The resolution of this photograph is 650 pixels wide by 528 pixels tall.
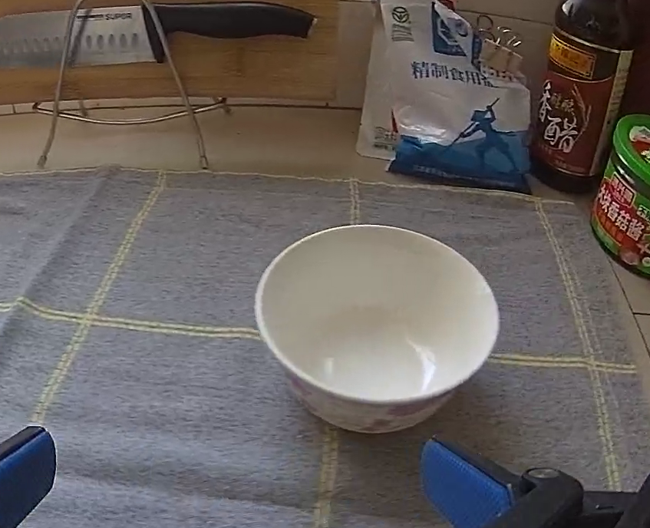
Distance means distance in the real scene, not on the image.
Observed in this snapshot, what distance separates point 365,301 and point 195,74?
0.781ft

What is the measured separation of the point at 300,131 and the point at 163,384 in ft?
0.95

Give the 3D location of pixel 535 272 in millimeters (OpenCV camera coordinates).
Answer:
(142, 4, 368)

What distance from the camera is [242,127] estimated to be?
0.50 metres

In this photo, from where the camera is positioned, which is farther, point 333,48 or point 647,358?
point 333,48

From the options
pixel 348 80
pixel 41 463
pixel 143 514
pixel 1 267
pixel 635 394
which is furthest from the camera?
pixel 348 80

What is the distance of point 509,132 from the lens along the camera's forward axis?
0.42 meters

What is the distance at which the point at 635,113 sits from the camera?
15.89 inches

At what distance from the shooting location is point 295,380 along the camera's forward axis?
0.777 ft

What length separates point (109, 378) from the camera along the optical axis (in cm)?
28.5

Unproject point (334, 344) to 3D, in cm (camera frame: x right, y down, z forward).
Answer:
(0.5, 4.2, 29.7)

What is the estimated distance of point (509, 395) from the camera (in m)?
0.29

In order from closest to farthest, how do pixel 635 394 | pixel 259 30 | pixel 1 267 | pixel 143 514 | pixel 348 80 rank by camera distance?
pixel 143 514 < pixel 635 394 < pixel 1 267 < pixel 259 30 < pixel 348 80

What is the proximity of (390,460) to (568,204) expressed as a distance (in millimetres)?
273

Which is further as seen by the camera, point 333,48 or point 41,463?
point 333,48

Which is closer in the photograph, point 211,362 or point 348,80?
point 211,362

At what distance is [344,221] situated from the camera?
0.40 m

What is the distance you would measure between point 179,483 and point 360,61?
1.338 ft

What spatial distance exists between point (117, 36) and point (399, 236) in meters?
0.28

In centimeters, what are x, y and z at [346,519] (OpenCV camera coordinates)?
(1.2, 11.2, 23.5)

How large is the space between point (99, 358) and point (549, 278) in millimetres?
287

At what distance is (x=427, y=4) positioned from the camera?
42.3cm

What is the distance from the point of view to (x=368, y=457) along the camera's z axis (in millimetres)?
259
